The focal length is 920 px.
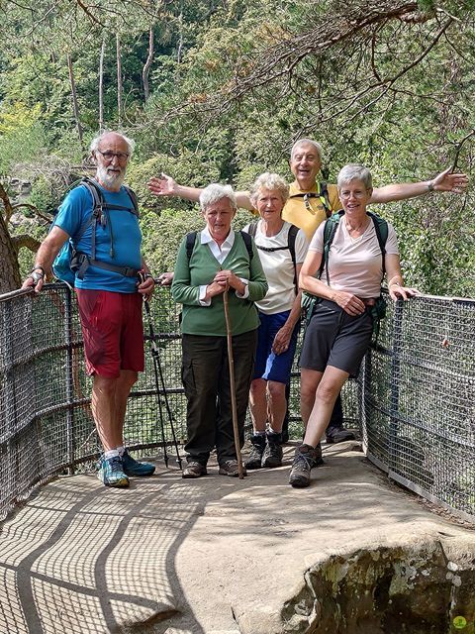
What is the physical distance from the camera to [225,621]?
3900 mm

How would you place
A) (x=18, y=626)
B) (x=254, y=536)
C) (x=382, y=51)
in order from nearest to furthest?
(x=18, y=626) < (x=254, y=536) < (x=382, y=51)

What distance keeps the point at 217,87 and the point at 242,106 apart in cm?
78

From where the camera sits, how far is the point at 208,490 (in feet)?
18.4

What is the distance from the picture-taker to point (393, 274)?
5602 mm

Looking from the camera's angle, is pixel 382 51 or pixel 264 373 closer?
pixel 264 373

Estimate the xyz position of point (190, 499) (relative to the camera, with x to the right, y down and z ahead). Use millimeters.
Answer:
(-279, 1086, 5441)

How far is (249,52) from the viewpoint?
10133 mm

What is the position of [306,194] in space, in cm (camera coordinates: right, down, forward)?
(46, -82, 616)

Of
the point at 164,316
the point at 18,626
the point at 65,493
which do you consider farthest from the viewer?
the point at 164,316

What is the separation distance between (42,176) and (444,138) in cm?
2721

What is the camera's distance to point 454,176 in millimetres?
6230

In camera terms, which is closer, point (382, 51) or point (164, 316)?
point (164, 316)

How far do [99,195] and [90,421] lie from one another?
5.74 feet

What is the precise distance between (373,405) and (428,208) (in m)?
5.49

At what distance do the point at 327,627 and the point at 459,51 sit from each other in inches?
228

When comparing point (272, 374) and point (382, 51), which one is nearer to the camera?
point (272, 374)

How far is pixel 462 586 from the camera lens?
4488 mm

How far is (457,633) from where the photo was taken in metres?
4.52

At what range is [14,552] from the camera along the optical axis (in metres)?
4.45

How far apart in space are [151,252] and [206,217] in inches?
839

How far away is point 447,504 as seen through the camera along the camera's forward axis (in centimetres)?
525

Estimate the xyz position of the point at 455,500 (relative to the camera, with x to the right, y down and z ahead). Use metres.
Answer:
(1.24, 1.04, 5.20)
